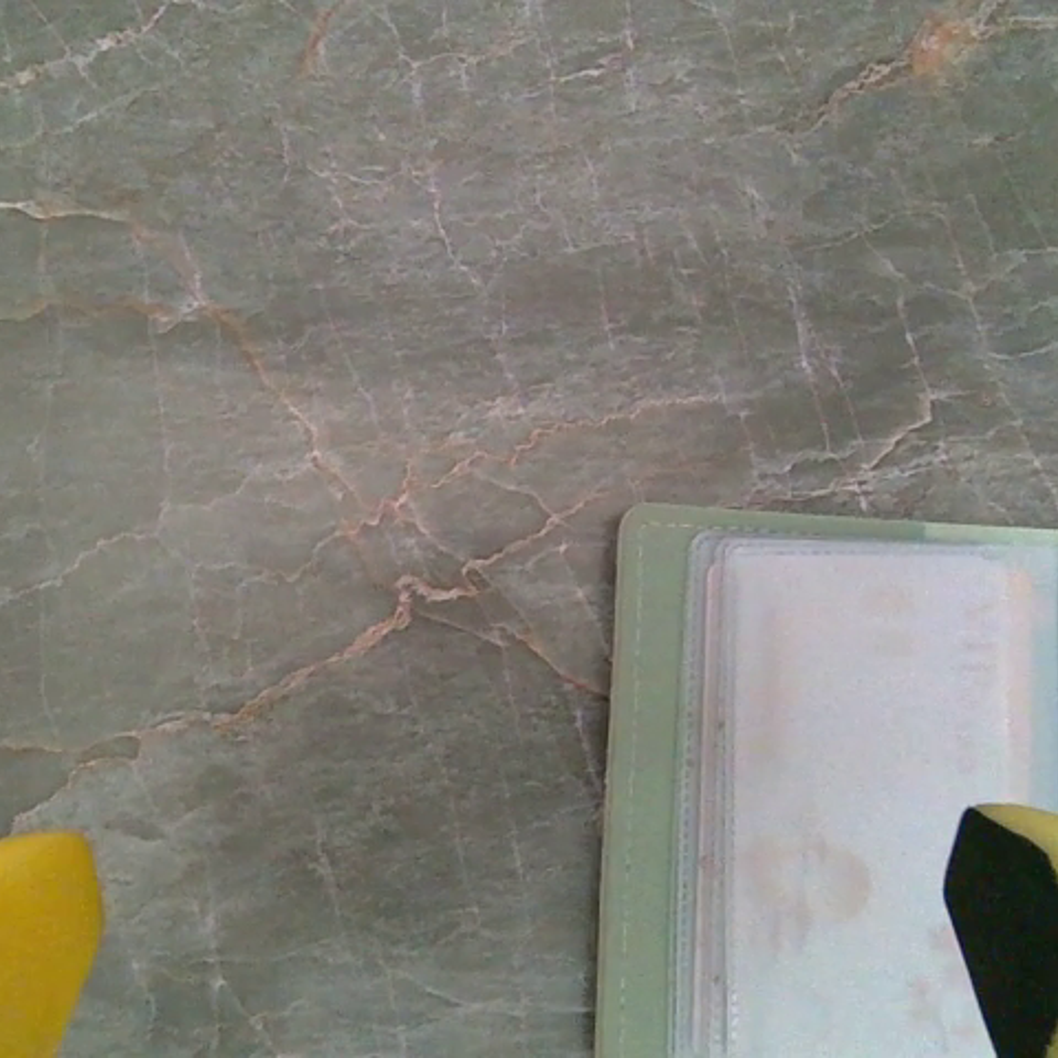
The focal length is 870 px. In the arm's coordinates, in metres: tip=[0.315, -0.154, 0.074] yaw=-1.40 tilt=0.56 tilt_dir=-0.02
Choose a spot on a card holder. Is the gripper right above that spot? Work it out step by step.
Card holder: at (644, 772)
Spot straight below the gripper: (484, 757)
Gap right in the image ≈ 0.029 m
Gap up in the image ≈ -0.003 m
Image right, in the arm's axes = (cos(yaw), sin(yaw)) = (cos(-1.40), sin(-1.40)) = (0.170, -0.985)
Image up, in the arm's axes = (-sin(yaw), cos(yaw)) = (0.985, 0.170)
Move = gap right × image right + gap up × image up = 0.029 × (0.170, -0.985) + (-0.003) × (0.985, 0.170) = (0.002, -0.029) m
Target = tip + move = (0.315, -0.154) + (0.002, -0.029) = (0.317, -0.183) m
Distance to move = √(0.002² + (-0.029)²) = 0.029 m
Lined up (within 0.02 m)? 0.029 ≥ 0.02, so no
